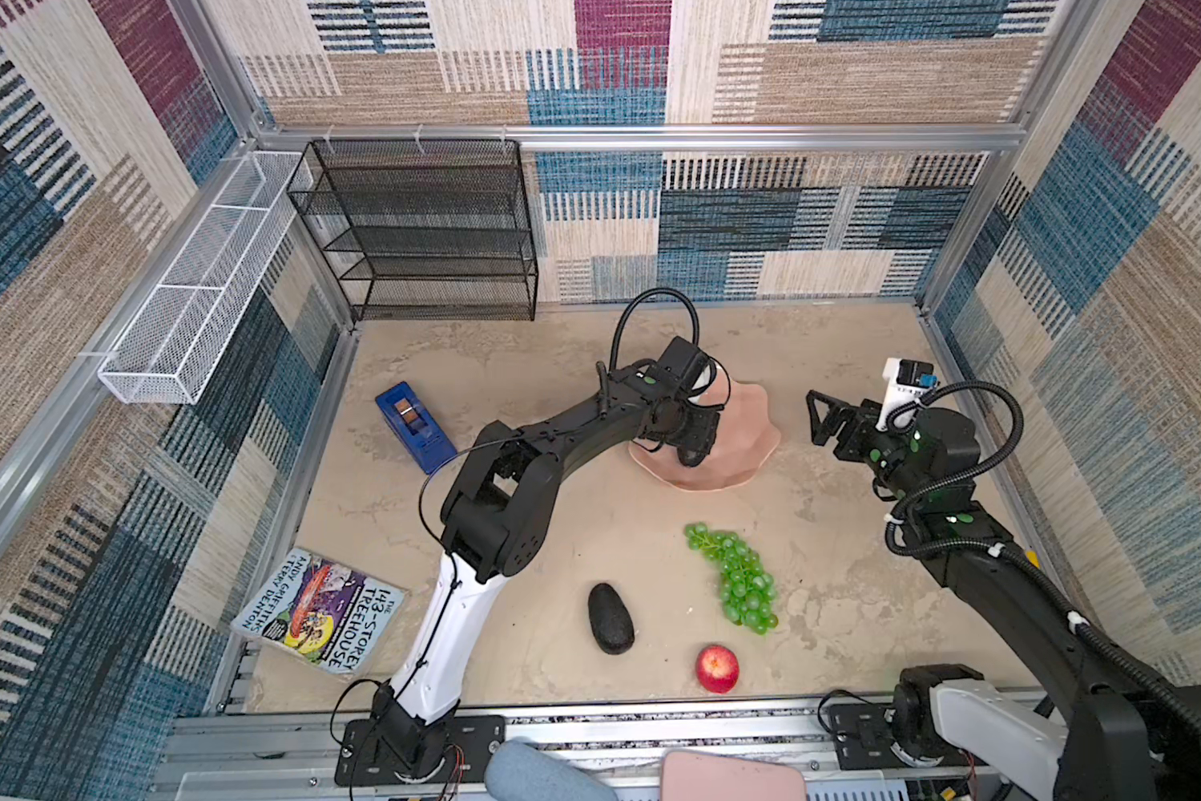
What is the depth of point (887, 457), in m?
0.720
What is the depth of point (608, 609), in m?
0.813
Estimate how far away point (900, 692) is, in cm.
68.5
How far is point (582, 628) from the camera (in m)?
0.827
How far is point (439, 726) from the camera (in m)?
0.660
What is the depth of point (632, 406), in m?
0.702
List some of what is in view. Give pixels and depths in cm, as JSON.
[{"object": "dark avocado", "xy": [611, 625], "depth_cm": 79.7}, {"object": "red apple", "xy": [717, 666], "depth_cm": 76.5}, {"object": "green grape bunch", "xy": [749, 594], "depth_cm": 83.3}, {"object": "blue tape dispenser", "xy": [401, 407], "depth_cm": 99.3}]
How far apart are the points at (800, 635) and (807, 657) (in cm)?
2.7
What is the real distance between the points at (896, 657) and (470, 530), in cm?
61.7
